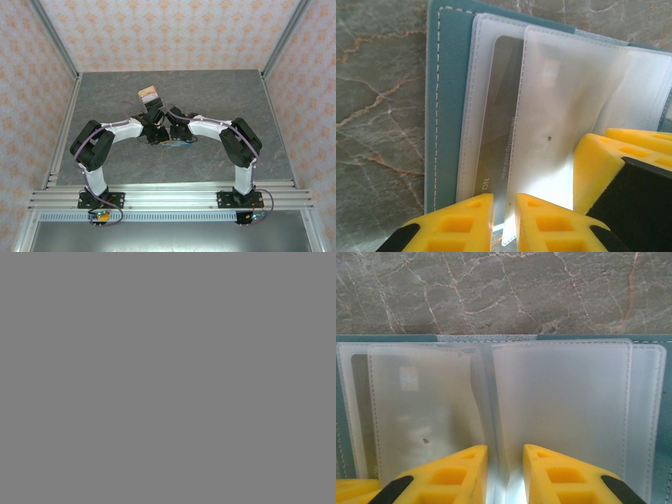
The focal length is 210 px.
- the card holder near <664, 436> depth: 80 millimeters
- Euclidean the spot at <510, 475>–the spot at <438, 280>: 91 millimeters
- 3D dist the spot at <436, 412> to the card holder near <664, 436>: 94 millimeters
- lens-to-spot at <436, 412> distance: 91 millimeters
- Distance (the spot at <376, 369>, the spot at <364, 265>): 48 millimeters
